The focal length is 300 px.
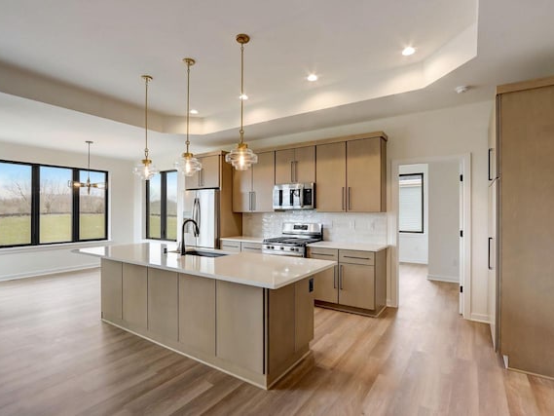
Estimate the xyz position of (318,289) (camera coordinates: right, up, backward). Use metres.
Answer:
(0.58, -1.12, -4.17)

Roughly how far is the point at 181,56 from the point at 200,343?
2.77m

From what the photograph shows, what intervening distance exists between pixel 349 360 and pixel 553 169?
2286mm

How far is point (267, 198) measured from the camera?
5053 millimetres

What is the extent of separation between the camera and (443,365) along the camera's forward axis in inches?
102

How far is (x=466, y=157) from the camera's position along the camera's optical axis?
3.68 metres

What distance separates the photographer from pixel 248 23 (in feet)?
8.39

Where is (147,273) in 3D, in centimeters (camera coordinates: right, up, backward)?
(-131, -66, -313)

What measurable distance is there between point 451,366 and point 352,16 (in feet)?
9.95

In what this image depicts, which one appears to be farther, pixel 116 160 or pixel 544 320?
pixel 116 160

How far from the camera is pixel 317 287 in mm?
4181

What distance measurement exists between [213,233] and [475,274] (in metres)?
3.87

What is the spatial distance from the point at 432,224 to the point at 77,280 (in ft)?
22.7

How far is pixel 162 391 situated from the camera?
2.30 meters

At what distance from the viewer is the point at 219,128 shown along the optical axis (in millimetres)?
5032

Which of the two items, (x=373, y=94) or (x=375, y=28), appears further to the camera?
(x=373, y=94)

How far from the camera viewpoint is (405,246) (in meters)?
7.54

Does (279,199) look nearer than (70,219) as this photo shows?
Yes

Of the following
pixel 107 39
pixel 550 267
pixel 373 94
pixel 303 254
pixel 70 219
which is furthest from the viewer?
pixel 70 219

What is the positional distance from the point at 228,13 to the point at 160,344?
306cm

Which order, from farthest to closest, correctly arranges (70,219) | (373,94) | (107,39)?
(70,219)
(373,94)
(107,39)

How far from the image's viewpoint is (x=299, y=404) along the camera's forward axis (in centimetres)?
211

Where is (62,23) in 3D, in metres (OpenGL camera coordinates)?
(-1.77, 1.53, -2.58)
